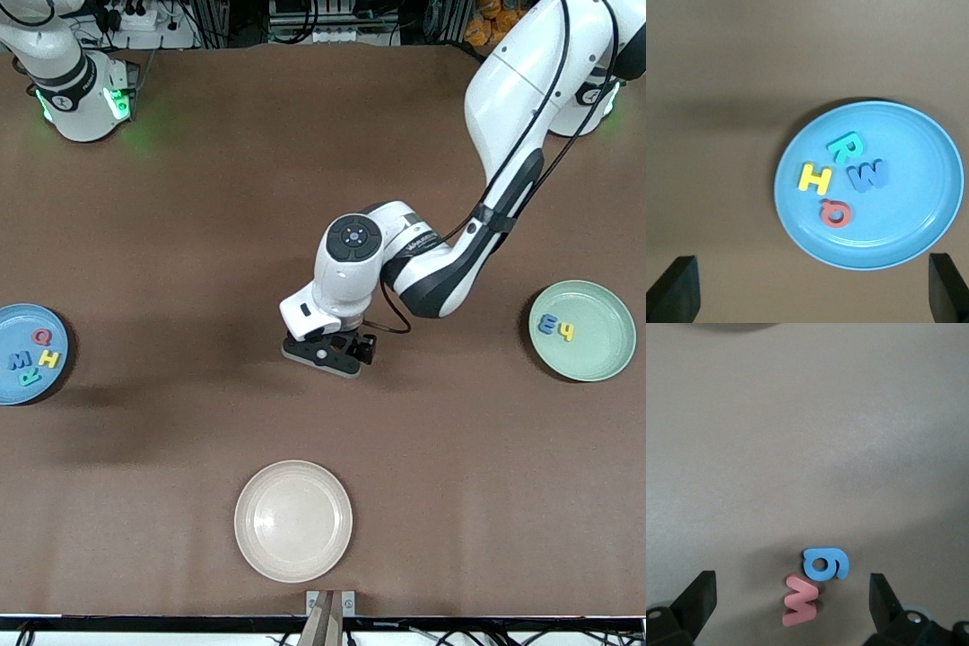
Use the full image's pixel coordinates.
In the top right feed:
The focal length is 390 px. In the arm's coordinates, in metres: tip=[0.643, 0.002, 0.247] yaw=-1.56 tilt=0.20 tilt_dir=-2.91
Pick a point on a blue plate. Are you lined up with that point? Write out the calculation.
Blue plate: at (920, 176)
Where the gripper would land: (817, 104)
Gap right in the image ≈ 0.109 m
Gap up in the image ≈ -0.082 m
Image right, in the arm's axes = (cos(yaw), sin(yaw)) = (cos(-1.56), sin(-1.56)) = (0.011, -1.000)
Image up, in the arm's axes = (-sin(yaw), cos(yaw)) = (1.000, 0.011)
Move = gap right × image right + gap up × image up = 0.109 × (0.011, -1.000) + (-0.082) × (1.000, 0.011) = (-0.081, -0.110) m
Target = tip + move = (0.643, 0.002) + (-0.081, -0.110) = (0.562, -0.108) m
Distance to move = √((-0.081)² + (-0.110)²) = 0.137 m
Lined up (within 0.02 m)? 0.137 ≥ 0.02, so no
